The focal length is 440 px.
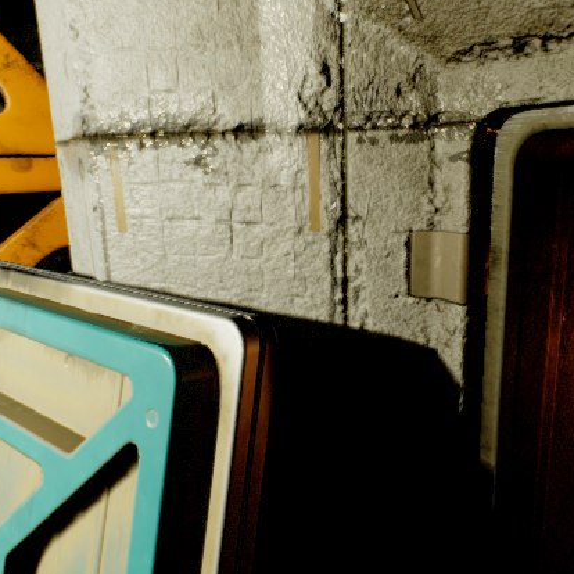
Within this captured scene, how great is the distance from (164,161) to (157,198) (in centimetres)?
12

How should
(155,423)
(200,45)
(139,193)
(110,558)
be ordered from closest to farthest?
1. (155,423)
2. (110,558)
3. (200,45)
4. (139,193)

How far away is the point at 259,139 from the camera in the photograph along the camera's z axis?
125 cm

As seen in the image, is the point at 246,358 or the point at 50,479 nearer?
the point at 246,358

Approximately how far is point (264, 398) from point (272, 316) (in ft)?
1.32

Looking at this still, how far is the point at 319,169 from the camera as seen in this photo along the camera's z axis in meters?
1.21

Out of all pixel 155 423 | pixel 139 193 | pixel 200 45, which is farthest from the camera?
pixel 139 193

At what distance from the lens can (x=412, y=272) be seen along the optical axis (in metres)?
1.21

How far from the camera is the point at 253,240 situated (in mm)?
1344

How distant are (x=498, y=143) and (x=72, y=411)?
1.31 metres

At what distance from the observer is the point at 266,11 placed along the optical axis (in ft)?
3.75

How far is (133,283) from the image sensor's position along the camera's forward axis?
1.54 meters

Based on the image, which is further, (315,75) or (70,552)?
(70,552)

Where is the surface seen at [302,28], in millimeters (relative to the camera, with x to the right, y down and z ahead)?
(43, -687, 1122)

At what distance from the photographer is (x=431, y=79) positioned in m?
1.05

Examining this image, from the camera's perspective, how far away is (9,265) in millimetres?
1640

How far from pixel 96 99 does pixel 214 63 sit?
0.41 m

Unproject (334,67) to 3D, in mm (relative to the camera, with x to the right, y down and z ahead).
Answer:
(128, -584, 1122)

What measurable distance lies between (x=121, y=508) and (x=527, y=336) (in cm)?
115

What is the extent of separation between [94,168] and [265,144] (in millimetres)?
588

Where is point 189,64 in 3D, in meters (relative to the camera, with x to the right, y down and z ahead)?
(-0.28, -0.64, 1.26)

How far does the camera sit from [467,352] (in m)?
1.19
